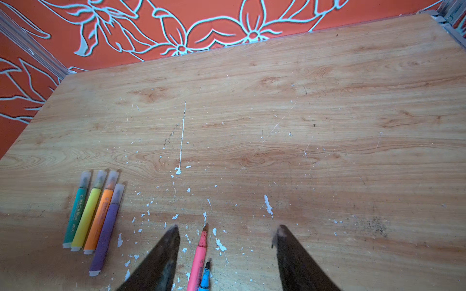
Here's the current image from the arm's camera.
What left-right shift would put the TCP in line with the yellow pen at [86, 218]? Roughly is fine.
Left by 26 centimetres
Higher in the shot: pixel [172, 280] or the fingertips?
The fingertips
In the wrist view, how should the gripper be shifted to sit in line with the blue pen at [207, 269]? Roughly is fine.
Left by 3 centimetres, down by 16 centimetres
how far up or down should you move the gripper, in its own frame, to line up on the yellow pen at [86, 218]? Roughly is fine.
Down by 17 centimetres
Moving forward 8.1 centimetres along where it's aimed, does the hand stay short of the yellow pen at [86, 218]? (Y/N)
Y
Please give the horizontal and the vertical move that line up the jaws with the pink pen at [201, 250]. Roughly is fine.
Left by 4 centimetres, down by 15 centimetres
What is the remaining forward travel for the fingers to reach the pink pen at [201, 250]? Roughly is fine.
8 centimetres
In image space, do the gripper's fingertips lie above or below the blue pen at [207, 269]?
Above
